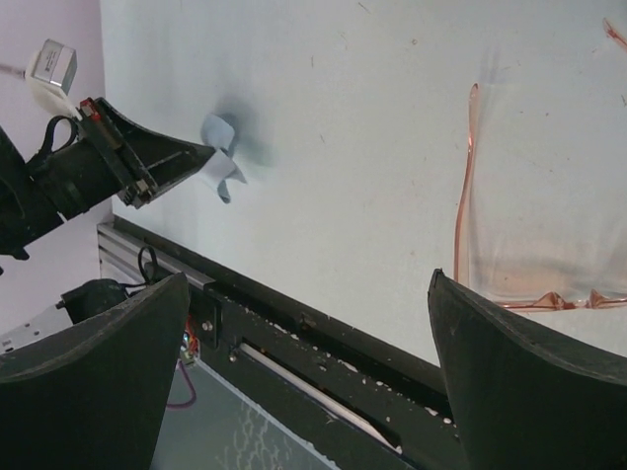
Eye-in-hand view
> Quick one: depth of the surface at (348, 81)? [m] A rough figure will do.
Approximately 0.36 m.
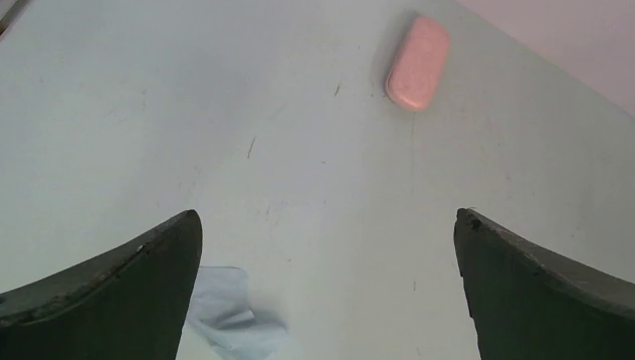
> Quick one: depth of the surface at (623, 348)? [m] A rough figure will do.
Approximately 0.06 m.
